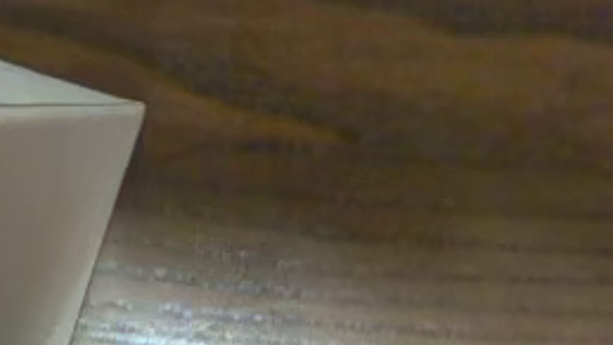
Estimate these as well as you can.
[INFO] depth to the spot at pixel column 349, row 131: 5.2 inches
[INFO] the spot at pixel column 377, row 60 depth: 5.2 inches
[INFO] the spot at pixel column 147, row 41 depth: 5.1 inches
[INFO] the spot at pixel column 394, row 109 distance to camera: 5.2 inches
